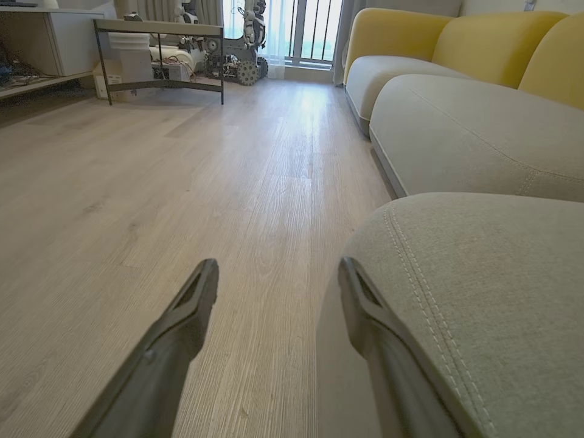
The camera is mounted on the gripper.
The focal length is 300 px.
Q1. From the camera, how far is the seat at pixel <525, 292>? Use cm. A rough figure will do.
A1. 20cm

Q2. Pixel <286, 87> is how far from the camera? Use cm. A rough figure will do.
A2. 290cm

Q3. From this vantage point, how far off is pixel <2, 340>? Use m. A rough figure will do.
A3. 0.49m

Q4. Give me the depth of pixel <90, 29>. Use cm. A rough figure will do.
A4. 179cm

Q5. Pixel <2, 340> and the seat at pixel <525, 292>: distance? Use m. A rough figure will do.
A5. 0.74m

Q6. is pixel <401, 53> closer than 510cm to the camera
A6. yep

